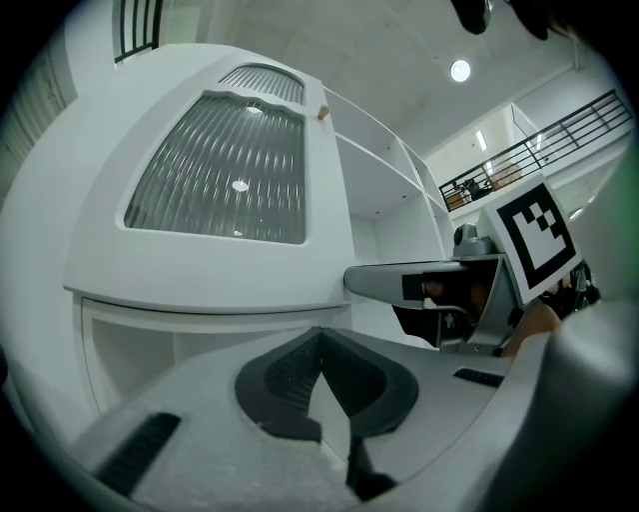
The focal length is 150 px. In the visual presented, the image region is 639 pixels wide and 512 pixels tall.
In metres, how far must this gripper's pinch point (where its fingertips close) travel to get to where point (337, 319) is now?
0.050

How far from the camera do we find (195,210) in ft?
0.370

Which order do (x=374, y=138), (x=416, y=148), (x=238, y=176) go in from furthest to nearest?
(x=416, y=148) → (x=374, y=138) → (x=238, y=176)

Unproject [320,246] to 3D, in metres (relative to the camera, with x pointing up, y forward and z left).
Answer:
(0.007, 0.154, -0.001)

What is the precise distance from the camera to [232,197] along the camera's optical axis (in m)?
0.133

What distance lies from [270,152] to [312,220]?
0.362 ft

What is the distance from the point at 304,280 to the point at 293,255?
26 mm

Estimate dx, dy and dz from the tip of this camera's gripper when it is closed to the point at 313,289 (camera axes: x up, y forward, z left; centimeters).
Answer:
(1.9, 3.2, 1.4)

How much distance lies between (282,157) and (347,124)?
0.533 meters

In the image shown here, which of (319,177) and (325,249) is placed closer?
(325,249)

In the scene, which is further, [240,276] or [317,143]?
[317,143]

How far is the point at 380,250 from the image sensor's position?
0.589 m

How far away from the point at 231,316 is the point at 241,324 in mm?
12

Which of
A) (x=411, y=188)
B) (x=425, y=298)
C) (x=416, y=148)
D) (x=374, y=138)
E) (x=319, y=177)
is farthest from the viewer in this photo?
(x=416, y=148)

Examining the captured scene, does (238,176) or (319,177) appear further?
(319,177)

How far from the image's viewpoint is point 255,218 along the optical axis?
0.139m

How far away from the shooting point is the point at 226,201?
0.129m

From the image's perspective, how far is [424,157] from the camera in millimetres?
3404

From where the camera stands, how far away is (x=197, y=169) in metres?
0.120

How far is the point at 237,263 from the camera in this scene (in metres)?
0.122

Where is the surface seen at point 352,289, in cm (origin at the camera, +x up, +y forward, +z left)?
(-3.5, 14.2, -3.2)

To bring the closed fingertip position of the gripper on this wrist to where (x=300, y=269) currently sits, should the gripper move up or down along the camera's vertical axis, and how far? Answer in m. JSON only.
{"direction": "up", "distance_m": 0.038}

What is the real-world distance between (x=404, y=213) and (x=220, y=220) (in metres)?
0.570

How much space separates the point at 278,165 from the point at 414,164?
2.725 feet

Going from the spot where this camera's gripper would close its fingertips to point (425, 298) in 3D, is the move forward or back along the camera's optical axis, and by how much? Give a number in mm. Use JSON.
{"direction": "back", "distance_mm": 20}

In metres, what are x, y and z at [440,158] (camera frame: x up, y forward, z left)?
(2.802, 3.295, -3.573)

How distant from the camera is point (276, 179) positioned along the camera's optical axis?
0.161 m
